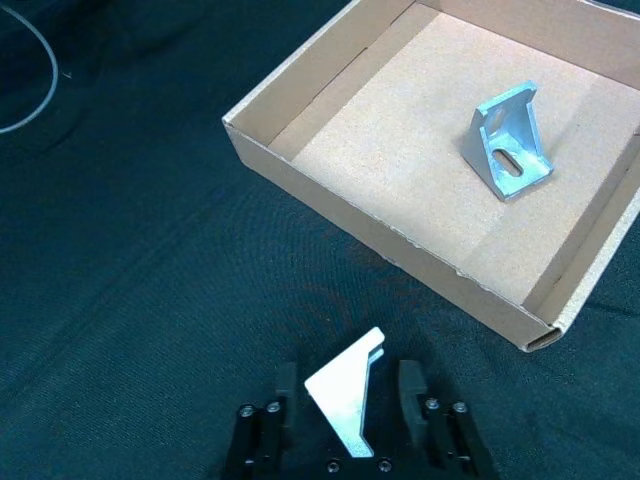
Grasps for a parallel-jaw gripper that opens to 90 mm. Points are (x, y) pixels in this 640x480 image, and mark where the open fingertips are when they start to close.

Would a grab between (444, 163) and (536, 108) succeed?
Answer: Yes

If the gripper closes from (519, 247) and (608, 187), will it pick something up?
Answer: No

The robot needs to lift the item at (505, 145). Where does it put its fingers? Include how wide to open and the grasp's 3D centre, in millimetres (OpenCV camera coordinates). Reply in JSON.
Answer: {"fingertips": [[452, 173], [547, 116]], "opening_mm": 72, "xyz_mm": [106, -57, 228]}

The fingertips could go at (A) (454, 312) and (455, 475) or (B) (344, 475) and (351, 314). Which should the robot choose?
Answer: B

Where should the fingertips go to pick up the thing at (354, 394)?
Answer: [[291, 376], [391, 394]]

